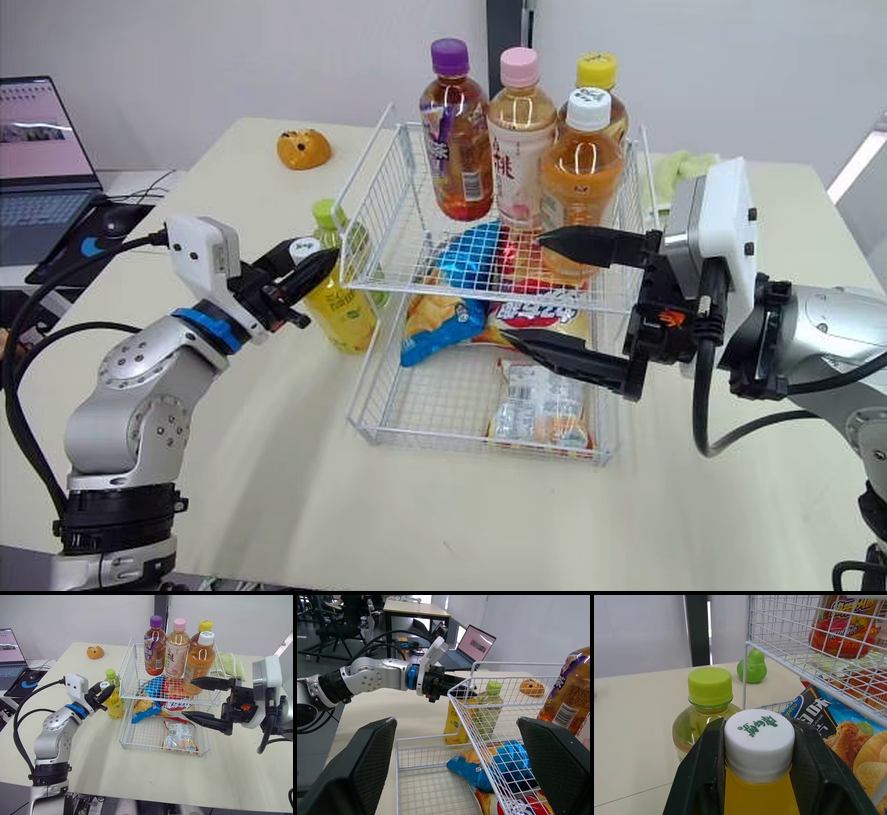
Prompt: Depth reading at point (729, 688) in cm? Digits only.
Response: 13.0

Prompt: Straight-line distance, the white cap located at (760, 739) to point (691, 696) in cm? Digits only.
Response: 6.9

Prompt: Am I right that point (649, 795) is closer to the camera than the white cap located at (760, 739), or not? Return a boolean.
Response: False

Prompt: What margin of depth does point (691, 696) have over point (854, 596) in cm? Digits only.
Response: 2.9

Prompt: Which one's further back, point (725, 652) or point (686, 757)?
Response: point (725, 652)

